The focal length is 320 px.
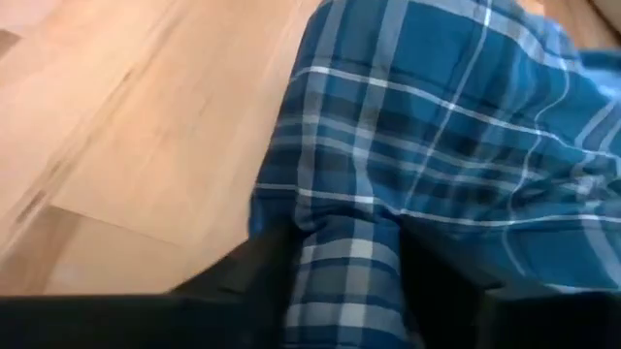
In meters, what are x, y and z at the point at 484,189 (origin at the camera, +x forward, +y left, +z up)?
(0.124, -0.068, -0.005)

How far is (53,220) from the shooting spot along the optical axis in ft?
0.30

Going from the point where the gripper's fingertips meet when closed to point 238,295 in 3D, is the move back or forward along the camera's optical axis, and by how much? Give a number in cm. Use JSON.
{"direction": "back", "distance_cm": 5.2}

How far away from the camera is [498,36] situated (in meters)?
0.11

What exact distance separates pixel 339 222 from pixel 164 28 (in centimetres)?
10.6

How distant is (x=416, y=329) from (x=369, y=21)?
97 millimetres

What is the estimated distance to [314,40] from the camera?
112 mm

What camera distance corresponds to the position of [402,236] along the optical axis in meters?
0.09

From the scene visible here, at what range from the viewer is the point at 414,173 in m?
0.12

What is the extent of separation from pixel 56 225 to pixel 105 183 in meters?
0.02

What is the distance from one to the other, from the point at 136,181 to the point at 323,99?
0.221ft

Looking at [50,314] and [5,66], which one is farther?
[5,66]

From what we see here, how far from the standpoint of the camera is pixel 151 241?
0.10m

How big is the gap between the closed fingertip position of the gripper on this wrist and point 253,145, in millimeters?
45

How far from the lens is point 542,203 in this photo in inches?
5.04

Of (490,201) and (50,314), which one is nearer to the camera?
(50,314)

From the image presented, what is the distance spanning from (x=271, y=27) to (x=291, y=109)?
0.06 m

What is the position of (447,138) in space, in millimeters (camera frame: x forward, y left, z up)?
(118, -50, 14)

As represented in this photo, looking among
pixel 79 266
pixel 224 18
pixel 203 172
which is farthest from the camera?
pixel 224 18

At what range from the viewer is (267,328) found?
71 mm

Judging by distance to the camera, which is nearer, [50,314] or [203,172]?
[50,314]

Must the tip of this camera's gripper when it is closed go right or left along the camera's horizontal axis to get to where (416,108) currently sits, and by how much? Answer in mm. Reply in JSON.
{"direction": "right", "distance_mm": 26}

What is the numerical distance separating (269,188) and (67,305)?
7.5 centimetres

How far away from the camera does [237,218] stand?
10.7 centimetres

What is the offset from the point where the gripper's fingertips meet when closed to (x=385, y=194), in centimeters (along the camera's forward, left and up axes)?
(0.1, -1.5, 1.2)

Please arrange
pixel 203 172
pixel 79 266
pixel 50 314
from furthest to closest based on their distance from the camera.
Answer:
pixel 203 172 → pixel 79 266 → pixel 50 314

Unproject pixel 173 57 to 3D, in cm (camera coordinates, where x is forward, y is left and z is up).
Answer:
(12.4, 5.5, 4.7)
